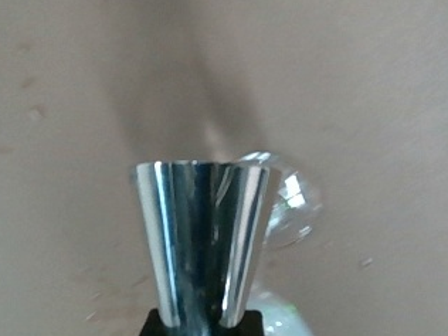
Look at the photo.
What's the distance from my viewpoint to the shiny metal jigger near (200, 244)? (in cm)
13.0cm
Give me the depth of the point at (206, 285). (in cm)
13.2cm
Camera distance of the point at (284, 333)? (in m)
0.386m
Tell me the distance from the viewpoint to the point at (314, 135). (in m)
0.315m
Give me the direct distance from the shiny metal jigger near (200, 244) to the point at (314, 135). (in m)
0.198m
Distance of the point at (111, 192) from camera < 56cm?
Yes
